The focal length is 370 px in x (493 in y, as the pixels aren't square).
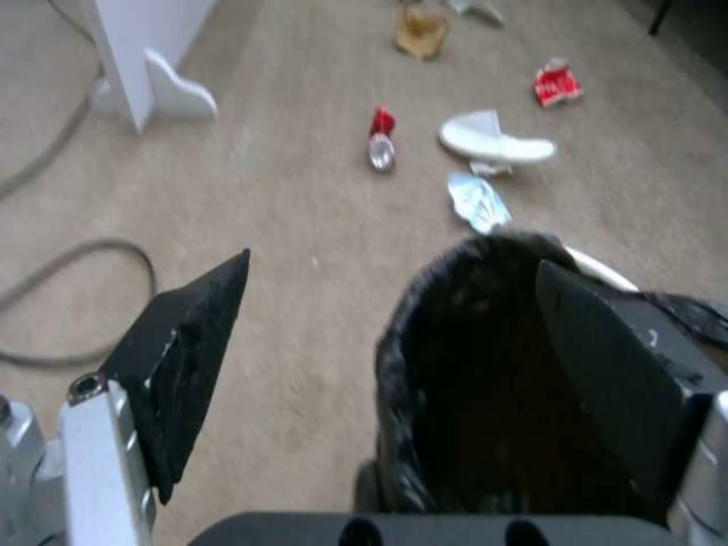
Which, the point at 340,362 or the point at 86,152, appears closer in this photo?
the point at 340,362

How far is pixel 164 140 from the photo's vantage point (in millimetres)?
832

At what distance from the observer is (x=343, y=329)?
60.3cm

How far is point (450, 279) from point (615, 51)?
53.12 inches

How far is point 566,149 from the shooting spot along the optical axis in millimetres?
920

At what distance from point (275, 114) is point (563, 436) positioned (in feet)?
2.62

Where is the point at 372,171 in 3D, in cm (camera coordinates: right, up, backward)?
(2.2, 16.8, -82.2)

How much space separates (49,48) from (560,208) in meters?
1.37

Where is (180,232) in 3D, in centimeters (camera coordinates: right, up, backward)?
(-34.0, 5.6, -68.9)

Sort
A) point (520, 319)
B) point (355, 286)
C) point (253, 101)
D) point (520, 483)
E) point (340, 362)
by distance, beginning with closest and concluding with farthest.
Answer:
point (520, 319)
point (520, 483)
point (340, 362)
point (355, 286)
point (253, 101)

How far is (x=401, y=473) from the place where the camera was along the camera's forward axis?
219 millimetres

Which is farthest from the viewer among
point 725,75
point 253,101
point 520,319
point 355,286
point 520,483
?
point 725,75

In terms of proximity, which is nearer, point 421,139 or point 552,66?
point 421,139

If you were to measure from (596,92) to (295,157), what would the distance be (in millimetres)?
910

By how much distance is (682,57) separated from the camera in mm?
1261

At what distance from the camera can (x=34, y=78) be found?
3.057 feet

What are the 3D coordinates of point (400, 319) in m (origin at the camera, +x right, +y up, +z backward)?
(0.029, -0.028, -0.286)

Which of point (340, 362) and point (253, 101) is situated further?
point (253, 101)

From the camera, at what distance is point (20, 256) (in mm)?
636

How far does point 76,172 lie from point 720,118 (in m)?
1.66

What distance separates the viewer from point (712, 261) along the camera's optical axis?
2.428ft

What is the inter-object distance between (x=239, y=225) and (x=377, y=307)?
0.29m

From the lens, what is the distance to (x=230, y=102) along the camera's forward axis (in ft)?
3.06
